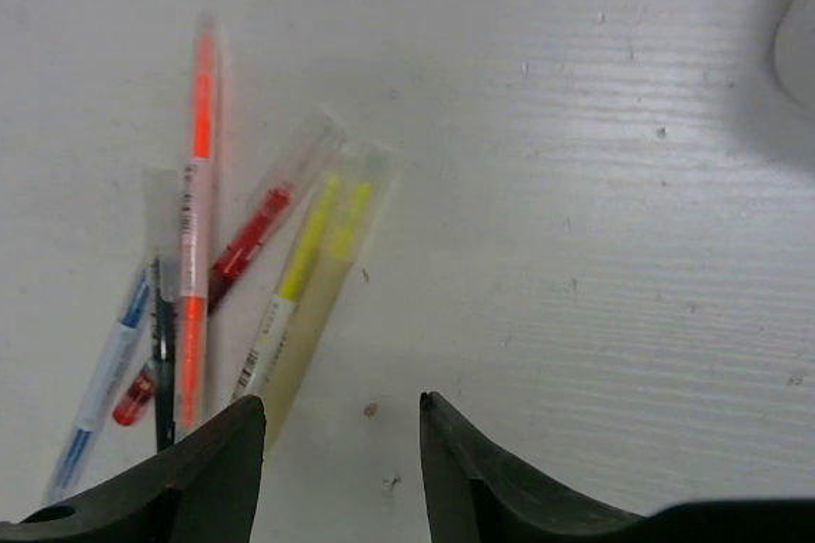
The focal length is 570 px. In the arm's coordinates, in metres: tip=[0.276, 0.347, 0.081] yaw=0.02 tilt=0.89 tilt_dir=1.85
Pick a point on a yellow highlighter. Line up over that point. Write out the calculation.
Yellow highlighter: at (304, 270)
Spot straight below the gripper: (389, 384)
Offset right in the image ≈ -0.028 m
Offset up in the image ≈ 0.040 m
Image right, in the arm's axes = (cos(yaw), sin(yaw)) = (cos(0.02), sin(0.02)) = (1.000, 0.020)
Image up, in the arm's axes = (-sin(yaw), cos(yaw)) = (-0.020, 1.000)
Move = offset right × image right + offset up × image up = -0.028 × (1.000, 0.020) + 0.040 × (-0.020, 1.000) = (-0.029, 0.039) m
Target = tip + move = (0.276, 0.347) + (-0.029, 0.039) = (0.247, 0.386) m
Distance to move = √((-0.029)² + 0.039²) = 0.049 m
Lined up already (within 0.02 m)? 0.049 ≥ 0.02, so no
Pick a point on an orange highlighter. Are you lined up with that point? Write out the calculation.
Orange highlighter: at (197, 229)
Spot straight below the gripper: (389, 384)
Offset right in the image ≈ -0.065 m
Offset up in the image ≈ 0.054 m
Image right, in the arm's axes = (cos(yaw), sin(yaw)) = (cos(0.02), sin(0.02)) = (1.000, 0.020)
Image up, in the arm's axes = (-sin(yaw), cos(yaw)) = (-0.020, 1.000)
Move = offset right × image right + offset up × image up = -0.065 × (1.000, 0.020) + 0.054 × (-0.020, 1.000) = (-0.066, 0.053) m
Target = tip + move = (0.276, 0.347) + (-0.066, 0.053) = (0.210, 0.400) m
Distance to move = √((-0.066)² + 0.053²) = 0.085 m
Lined up (within 0.02 m)? 0.085 ≥ 0.02, so no
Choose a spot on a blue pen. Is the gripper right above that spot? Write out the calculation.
Blue pen: at (109, 363)
Spot straight below the gripper: (389, 384)
Offset right in the image ≈ -0.112 m
Offset up in the image ≈ 0.006 m
Image right, in the arm's axes = (cos(yaw), sin(yaw)) = (cos(0.02), sin(0.02)) = (1.000, 0.020)
Image up, in the arm's axes = (-sin(yaw), cos(yaw)) = (-0.020, 1.000)
Move = offset right × image right + offset up × image up = -0.112 × (1.000, 0.020) + 0.006 × (-0.020, 1.000) = (-0.112, 0.004) m
Target = tip + move = (0.276, 0.347) + (-0.112, 0.004) = (0.164, 0.351) m
Distance to move = √((-0.112)² + 0.004²) = 0.112 m
Lined up (within 0.02 m)? 0.112 ≥ 0.02, so no
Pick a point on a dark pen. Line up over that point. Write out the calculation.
Dark pen: at (166, 357)
Spot straight below the gripper: (389, 384)
Offset right in the image ≈ -0.079 m
Offset up in the image ≈ 0.010 m
Image right, in the arm's axes = (cos(yaw), sin(yaw)) = (cos(0.02), sin(0.02)) = (1.000, 0.020)
Image up, in the arm's axes = (-sin(yaw), cos(yaw)) = (-0.020, 1.000)
Move = offset right × image right + offset up × image up = -0.079 × (1.000, 0.020) + 0.010 × (-0.020, 1.000) = (-0.079, 0.008) m
Target = tip + move = (0.276, 0.347) + (-0.079, 0.008) = (0.197, 0.355) m
Distance to move = √((-0.079)² + 0.008²) = 0.079 m
Lined up already (within 0.02 m)? 0.079 ≥ 0.02, so no
